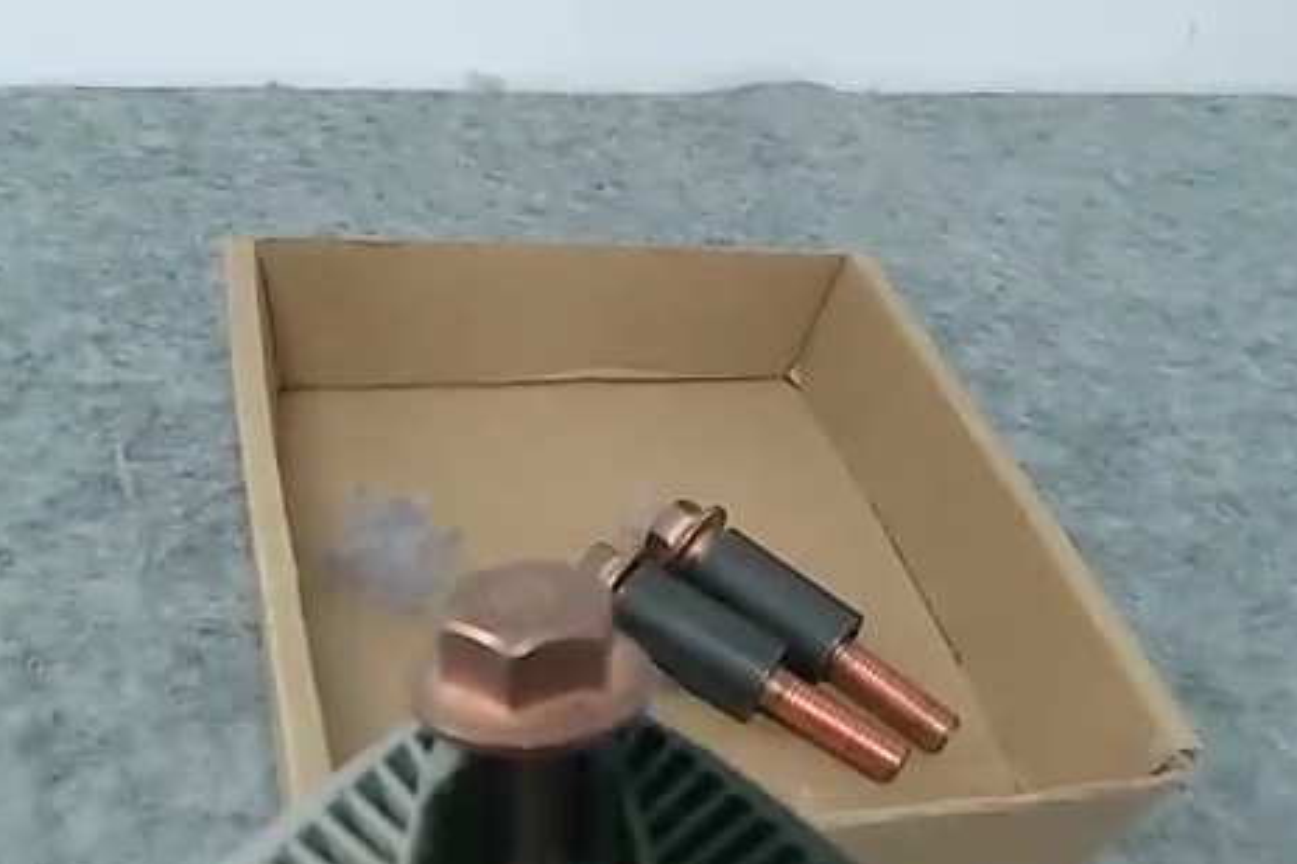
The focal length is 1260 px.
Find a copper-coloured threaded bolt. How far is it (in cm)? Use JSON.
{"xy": [798, 703], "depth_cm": 23.0}
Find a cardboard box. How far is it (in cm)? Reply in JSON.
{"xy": [554, 390], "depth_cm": 29.0}
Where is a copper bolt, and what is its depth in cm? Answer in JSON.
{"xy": [529, 680], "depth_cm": 10.8}
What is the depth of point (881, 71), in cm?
46.3
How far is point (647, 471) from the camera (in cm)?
27.8
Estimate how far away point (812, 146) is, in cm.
41.0
